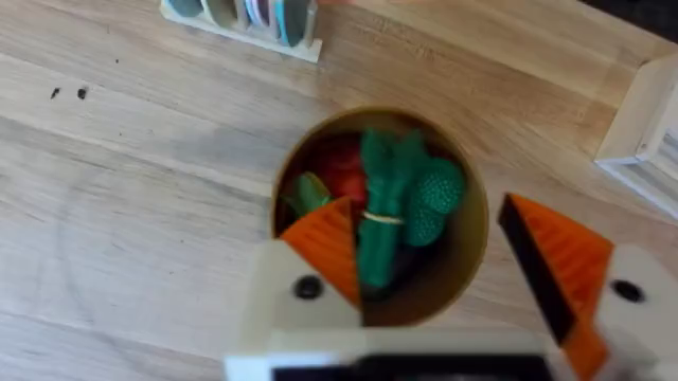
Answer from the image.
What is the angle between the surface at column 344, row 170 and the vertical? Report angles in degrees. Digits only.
69
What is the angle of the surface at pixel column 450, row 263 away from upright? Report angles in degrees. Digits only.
5
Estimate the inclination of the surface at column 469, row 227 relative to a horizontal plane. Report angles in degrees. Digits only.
83
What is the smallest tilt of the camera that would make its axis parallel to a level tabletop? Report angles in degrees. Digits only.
80
